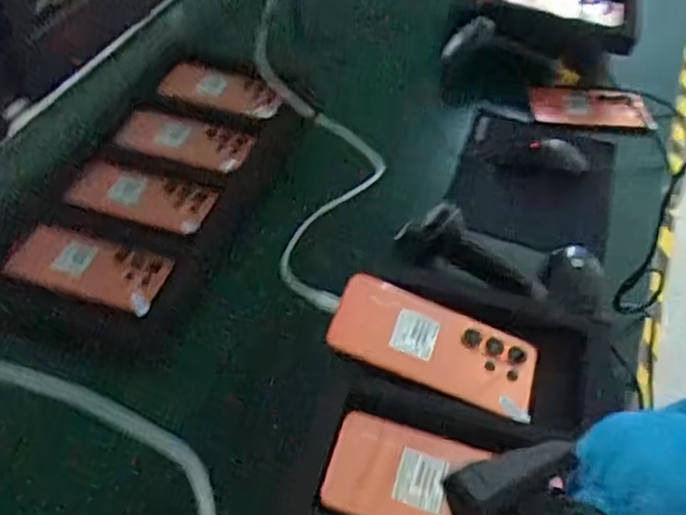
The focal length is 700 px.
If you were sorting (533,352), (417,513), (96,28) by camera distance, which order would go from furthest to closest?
(96,28) > (533,352) > (417,513)

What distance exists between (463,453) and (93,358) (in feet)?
1.216

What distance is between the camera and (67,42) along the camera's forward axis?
969 millimetres

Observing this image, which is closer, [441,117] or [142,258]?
[142,258]

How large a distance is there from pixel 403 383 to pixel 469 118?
51.2 cm

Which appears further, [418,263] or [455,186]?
[455,186]

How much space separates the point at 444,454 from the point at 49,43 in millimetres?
791

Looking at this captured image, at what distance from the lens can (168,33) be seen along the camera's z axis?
0.928 m

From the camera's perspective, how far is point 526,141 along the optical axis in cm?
91.9

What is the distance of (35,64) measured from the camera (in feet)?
3.250

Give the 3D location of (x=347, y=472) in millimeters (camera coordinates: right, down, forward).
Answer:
(3, 156, 511)

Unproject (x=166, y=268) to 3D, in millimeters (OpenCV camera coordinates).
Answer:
(-190, 12, 761)

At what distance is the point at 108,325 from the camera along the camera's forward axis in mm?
701

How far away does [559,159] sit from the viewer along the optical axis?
0.927 metres

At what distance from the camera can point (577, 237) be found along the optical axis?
104.4cm

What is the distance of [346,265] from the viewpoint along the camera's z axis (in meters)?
0.778

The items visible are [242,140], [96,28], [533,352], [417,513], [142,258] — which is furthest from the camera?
[96,28]

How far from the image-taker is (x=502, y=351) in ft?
1.910

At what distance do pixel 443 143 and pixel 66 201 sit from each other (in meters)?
0.510

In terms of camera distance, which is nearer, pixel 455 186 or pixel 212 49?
pixel 212 49

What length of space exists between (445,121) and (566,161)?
17.4 centimetres

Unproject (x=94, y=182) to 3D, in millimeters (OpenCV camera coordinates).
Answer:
(-283, -85, 801)

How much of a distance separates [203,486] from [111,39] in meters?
0.777
